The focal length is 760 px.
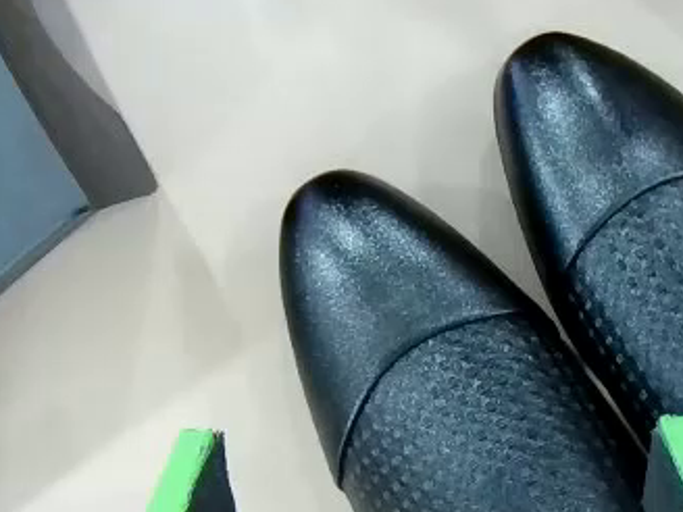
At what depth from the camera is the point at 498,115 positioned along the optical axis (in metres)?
0.237

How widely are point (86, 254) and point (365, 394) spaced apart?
0.453 feet

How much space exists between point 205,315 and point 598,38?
17.5 cm

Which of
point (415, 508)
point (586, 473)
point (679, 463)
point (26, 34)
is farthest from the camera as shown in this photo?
point (26, 34)

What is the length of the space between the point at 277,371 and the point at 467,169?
98 millimetres

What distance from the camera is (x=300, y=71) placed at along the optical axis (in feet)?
0.906

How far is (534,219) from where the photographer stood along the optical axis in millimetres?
219

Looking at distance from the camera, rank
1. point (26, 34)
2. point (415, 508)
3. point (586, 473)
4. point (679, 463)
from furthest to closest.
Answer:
point (26, 34)
point (415, 508)
point (586, 473)
point (679, 463)

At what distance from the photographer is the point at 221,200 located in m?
0.278

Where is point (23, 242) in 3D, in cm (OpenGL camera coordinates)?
(-10.1, 0.4, -22.6)

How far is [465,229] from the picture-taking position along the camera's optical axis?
256 millimetres

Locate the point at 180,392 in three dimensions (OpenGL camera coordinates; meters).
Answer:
(-0.061, -0.051, -0.276)

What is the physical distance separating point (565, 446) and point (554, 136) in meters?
0.090

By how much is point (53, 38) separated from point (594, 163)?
231 millimetres

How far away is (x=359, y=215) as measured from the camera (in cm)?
22.6

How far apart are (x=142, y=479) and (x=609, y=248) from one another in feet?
0.627

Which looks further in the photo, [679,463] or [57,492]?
[57,492]

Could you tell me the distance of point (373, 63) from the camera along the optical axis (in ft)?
0.885

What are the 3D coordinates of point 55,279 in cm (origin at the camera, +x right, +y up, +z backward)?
(-11.6, -1.0, -29.2)

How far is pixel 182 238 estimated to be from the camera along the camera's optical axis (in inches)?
11.05

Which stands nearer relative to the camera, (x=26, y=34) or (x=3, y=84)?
(x=3, y=84)

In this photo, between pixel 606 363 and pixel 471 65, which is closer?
pixel 606 363

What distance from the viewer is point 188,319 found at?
0.277m
